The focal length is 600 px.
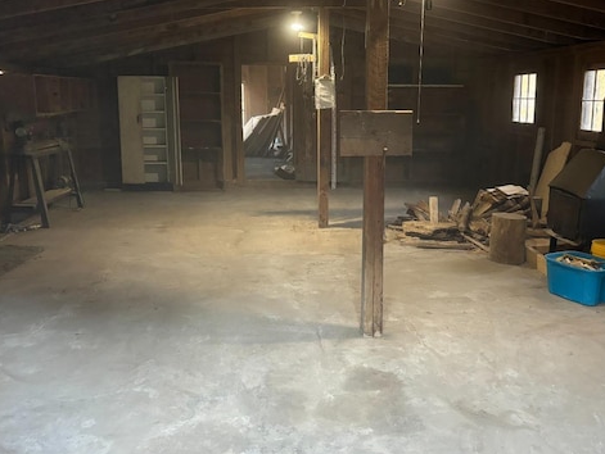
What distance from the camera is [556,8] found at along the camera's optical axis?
220 inches

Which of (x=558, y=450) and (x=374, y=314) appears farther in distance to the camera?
(x=374, y=314)

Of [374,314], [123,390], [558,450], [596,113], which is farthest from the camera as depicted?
[596,113]

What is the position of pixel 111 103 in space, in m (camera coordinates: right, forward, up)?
(-3.04, 9.79, 1.98)

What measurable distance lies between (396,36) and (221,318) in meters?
6.49

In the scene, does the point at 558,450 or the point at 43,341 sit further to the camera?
the point at 43,341

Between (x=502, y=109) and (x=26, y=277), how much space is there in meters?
7.00

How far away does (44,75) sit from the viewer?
25.8ft

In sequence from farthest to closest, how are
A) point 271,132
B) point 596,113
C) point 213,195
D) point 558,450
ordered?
point 271,132
point 213,195
point 596,113
point 558,450

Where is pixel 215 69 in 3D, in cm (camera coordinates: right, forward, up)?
(-141, 978, 255)

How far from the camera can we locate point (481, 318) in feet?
13.6

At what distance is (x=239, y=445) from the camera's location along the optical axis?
2736 mm

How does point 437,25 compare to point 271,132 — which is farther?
point 271,132

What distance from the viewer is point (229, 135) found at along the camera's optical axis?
389 inches

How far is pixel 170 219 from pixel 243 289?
2.91 m

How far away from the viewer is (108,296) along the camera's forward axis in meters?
4.72

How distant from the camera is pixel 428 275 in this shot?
5.19m

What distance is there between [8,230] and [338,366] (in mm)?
5012

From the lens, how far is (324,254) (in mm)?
5857

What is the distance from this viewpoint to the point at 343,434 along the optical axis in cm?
280

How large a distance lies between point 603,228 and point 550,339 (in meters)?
1.63

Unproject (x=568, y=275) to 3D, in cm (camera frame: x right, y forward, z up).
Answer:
(201, 445, -36)

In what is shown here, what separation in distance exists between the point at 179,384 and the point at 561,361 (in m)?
2.17
